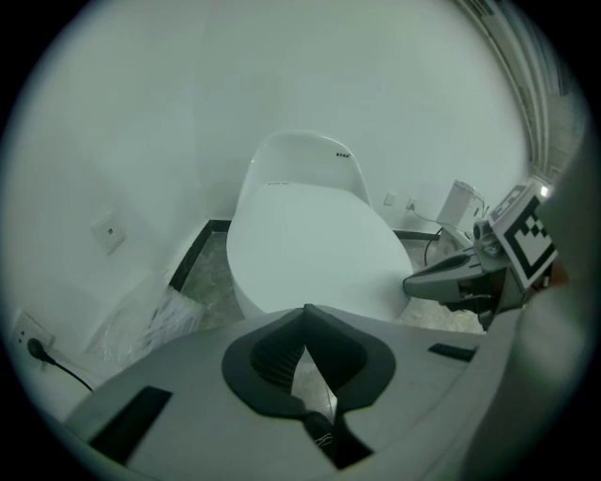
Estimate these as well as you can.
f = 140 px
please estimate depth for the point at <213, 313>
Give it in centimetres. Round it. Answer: ~48 cm
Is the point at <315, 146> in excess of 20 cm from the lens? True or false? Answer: true
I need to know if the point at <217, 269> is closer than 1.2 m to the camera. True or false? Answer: true
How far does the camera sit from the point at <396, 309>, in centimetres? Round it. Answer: ~15 cm
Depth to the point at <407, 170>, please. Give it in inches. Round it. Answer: ~29 in
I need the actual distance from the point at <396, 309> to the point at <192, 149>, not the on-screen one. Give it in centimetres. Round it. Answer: ~94 cm
